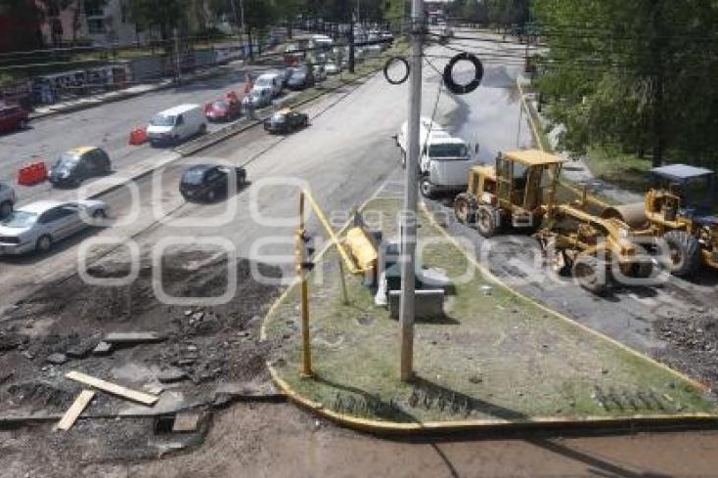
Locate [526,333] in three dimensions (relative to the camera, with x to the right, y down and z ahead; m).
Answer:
(3.72, 2.10, 14.14)

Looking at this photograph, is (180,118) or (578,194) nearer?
(578,194)

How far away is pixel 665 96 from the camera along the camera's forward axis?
24.0 m

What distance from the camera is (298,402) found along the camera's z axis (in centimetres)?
1198

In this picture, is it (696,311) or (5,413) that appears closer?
(5,413)

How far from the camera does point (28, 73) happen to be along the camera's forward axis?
54047 millimetres

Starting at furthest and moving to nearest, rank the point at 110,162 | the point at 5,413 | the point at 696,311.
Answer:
the point at 110,162, the point at 696,311, the point at 5,413

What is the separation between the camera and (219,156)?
3338cm

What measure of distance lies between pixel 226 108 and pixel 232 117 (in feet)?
2.38

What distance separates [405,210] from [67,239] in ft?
51.7

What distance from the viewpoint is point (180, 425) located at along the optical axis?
1150 centimetres

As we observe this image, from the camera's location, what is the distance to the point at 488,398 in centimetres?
1189

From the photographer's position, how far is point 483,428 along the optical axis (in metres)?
11.2

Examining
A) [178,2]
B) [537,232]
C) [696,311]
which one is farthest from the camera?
[178,2]

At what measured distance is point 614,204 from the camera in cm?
2365

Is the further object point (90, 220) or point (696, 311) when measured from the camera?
point (90, 220)

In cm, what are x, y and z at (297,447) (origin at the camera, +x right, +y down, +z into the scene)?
(-105, 359, 1098)

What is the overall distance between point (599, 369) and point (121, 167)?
2598 cm

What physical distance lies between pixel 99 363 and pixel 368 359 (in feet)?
19.0

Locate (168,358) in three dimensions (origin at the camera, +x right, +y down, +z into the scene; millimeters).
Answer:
(-4094, 2566, 13657)

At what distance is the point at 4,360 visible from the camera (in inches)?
544

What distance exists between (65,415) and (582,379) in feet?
32.3

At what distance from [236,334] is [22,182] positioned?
19.8 metres
